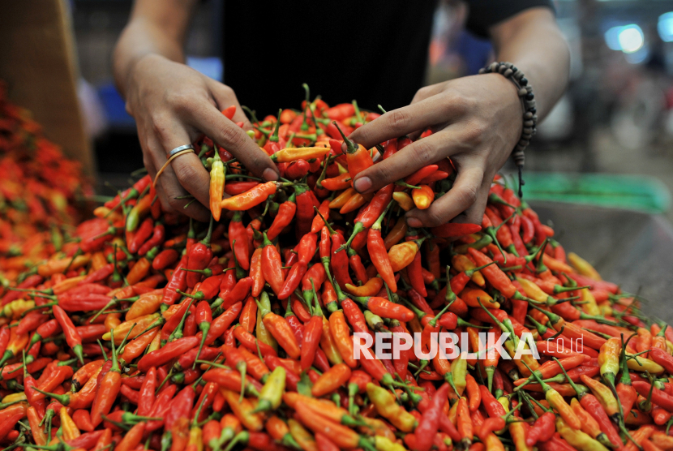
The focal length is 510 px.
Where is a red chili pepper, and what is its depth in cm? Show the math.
Position in the image: (380, 254)
Endpoints: (374, 223), (392, 291)
Size in the image = √((392 − 374)² + (291 − 223)²) = 70 px
Physical size ≈ 3.8 cm
Depth = focal length × physical size ÷ size in the image = 510 × 3.8 ÷ 70 = 27.7 cm
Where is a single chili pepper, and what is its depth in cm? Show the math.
Position in the image: (106, 389)
Endpoints: (96, 426), (113, 331)
Size in the image = √((113 − 96)² + (426 − 331)²) = 97 px
Physical size ≈ 5.0 cm
Depth = focal length × physical size ÷ size in the image = 510 × 5.0 ÷ 97 = 26.3 cm
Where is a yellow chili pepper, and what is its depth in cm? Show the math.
Position in the image: (216, 185)
Endpoints: (216, 150), (216, 220)
Size in the image = 220 − 150 = 70 px
Physical size ≈ 3.8 cm
Depth = focal length × physical size ÷ size in the image = 510 × 3.8 ÷ 70 = 27.7 cm
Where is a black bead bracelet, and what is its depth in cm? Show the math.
Position in the image: (526, 107)
Endpoints: (510, 63), (521, 195)
Size in the image = √((521 − 510)² + (195 − 63)²) = 132 px
Physical size ≈ 8.2 cm
Depth = focal length × physical size ÷ size in the image = 510 × 8.2 ÷ 132 = 31.7 cm
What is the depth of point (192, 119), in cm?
28.8
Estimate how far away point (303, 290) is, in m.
0.279
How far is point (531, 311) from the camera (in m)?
0.317
